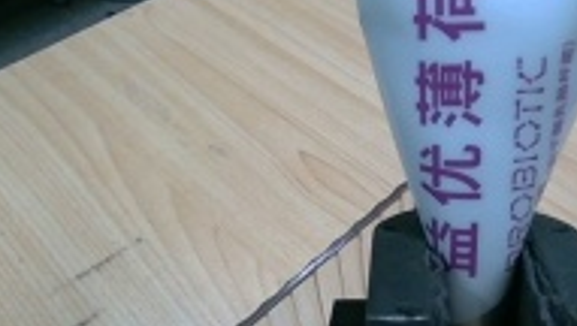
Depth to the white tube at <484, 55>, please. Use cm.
7 centimeters
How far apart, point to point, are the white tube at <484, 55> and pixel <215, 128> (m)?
0.27 meters
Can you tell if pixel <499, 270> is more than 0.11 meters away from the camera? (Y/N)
N
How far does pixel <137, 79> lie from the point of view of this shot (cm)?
36 centimeters
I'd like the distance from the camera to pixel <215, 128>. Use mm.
332 millimeters
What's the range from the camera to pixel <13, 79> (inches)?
15 inches
